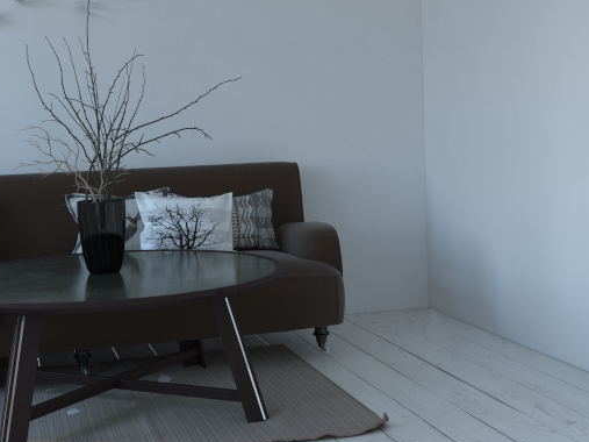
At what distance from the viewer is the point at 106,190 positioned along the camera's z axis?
3775mm

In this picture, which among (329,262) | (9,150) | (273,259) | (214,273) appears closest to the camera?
(214,273)

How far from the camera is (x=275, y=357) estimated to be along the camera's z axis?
14.9ft

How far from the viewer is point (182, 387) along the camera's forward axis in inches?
146

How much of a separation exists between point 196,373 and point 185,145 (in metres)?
1.35

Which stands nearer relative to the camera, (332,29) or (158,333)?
(158,333)

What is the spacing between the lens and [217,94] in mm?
5196

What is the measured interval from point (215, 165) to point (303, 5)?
0.98 m

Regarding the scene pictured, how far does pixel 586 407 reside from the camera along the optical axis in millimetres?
3651

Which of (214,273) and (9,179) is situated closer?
(214,273)

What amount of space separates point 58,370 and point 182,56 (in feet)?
5.55

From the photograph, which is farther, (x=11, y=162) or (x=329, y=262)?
(x=11, y=162)

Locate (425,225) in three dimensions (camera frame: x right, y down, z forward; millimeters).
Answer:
(706, 21, 5580)

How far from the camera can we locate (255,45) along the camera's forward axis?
5230 mm

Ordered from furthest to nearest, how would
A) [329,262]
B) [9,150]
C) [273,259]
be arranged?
[9,150], [329,262], [273,259]

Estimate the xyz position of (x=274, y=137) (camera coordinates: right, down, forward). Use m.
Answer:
(-0.10, -0.43, 5.30)

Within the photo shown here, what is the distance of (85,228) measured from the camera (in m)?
3.74

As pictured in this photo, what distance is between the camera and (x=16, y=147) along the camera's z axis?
494 centimetres

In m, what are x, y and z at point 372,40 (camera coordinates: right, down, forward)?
(0.41, -0.95, 5.41)

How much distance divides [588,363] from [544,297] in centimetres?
39

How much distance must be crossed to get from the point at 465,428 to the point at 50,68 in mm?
2709

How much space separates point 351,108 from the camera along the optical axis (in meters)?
5.40

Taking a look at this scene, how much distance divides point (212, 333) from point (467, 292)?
149 cm
